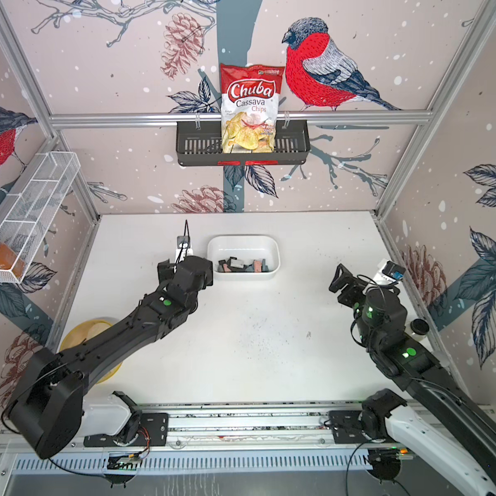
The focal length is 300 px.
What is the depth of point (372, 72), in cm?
87.6
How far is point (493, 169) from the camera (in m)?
0.752
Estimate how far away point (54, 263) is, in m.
1.004
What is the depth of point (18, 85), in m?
0.842
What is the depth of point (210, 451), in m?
0.718
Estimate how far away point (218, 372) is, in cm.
83.9
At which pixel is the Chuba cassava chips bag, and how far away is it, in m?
(249, 94), 0.865 m
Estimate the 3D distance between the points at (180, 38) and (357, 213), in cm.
91.1
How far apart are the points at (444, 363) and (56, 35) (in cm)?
129.0
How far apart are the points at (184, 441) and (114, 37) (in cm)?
105.3
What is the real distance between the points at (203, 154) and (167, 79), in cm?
23.7
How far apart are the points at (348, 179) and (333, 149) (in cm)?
16.4
